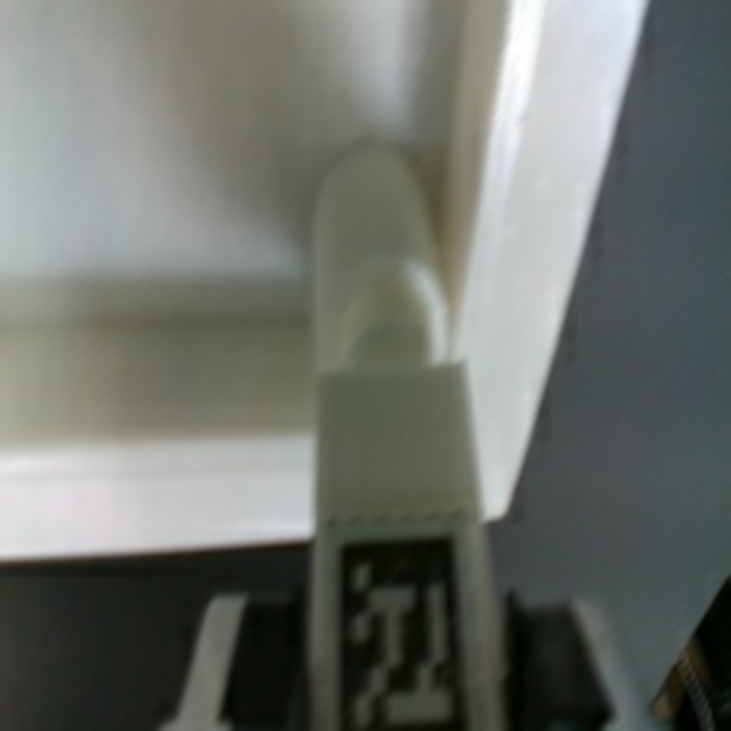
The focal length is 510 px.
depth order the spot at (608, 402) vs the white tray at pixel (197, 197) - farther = The spot at (608, 402)
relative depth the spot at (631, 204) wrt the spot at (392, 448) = 6.9 centimeters
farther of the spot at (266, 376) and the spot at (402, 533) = The spot at (266, 376)
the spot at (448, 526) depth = 8.2 centimeters
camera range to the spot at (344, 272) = 11.5 centimeters
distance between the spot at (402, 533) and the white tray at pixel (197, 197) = 8.1 centimeters
